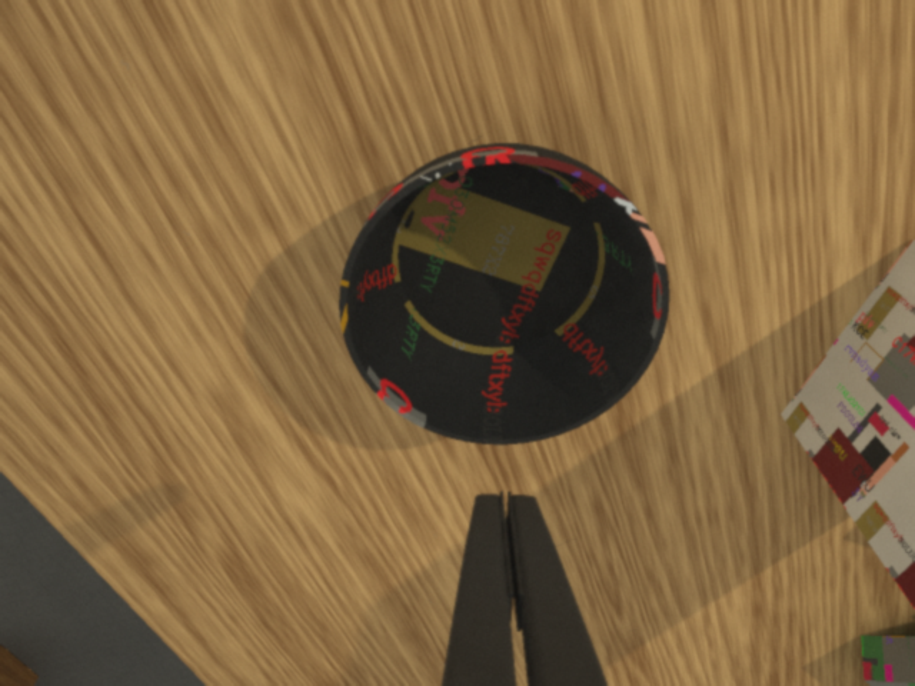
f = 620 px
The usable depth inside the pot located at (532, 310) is 0.047 metres.
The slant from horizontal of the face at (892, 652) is 90 degrees.
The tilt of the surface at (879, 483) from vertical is 0 degrees.
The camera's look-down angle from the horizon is 59 degrees.
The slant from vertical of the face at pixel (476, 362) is 27 degrees.
